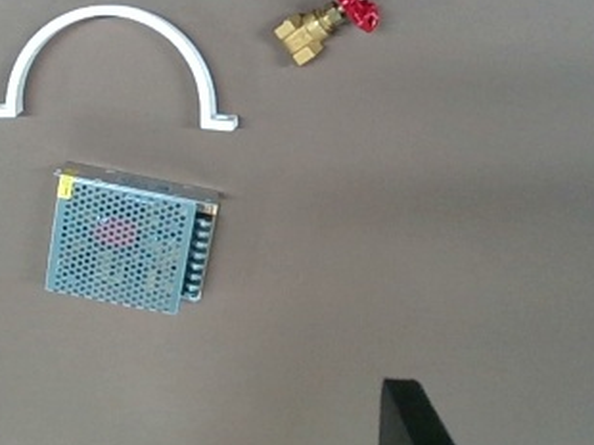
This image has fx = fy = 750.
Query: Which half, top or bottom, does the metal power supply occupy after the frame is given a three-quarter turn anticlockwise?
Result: top
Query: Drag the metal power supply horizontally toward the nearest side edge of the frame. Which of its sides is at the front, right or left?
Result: left
